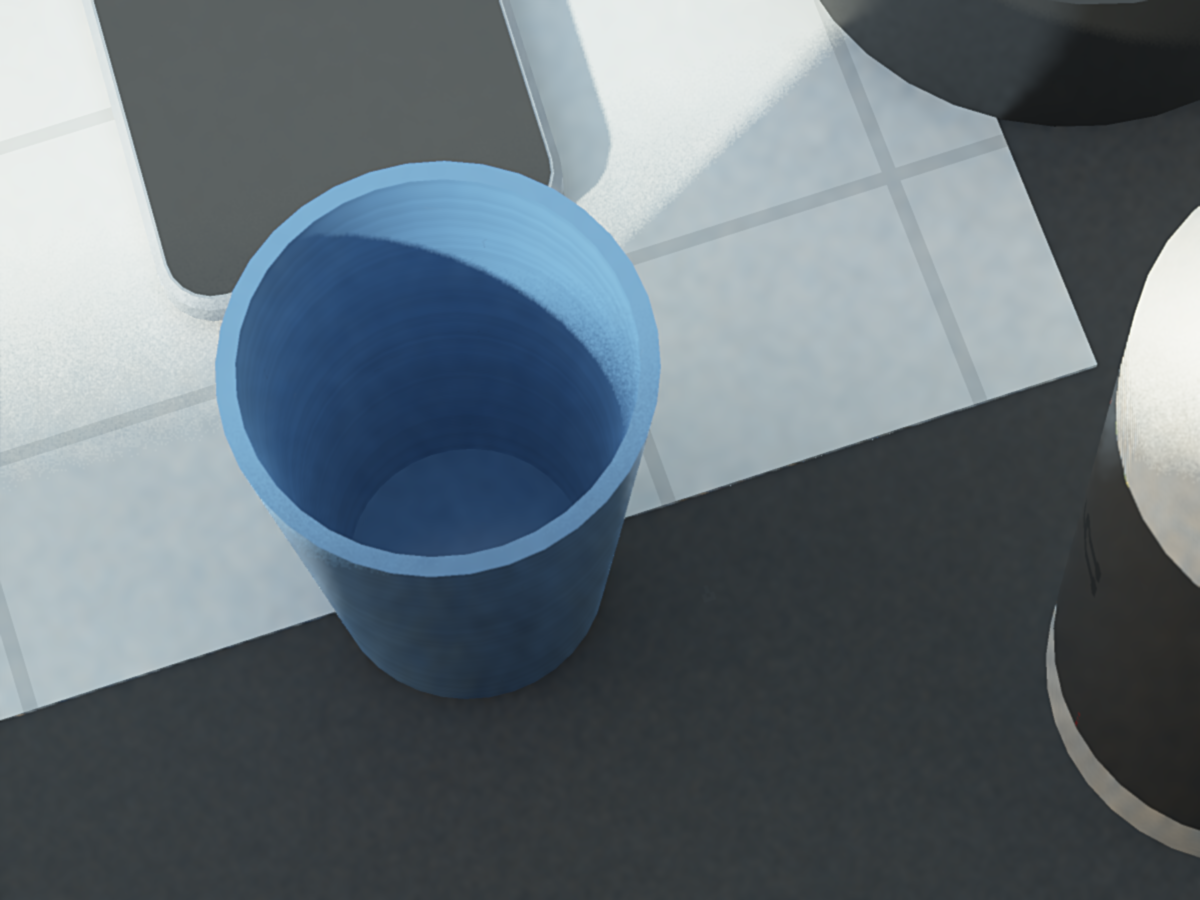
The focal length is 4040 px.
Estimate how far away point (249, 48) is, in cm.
71.4
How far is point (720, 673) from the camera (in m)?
0.682
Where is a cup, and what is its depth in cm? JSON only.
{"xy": [445, 414], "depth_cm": 68.0}
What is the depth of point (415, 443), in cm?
68.5
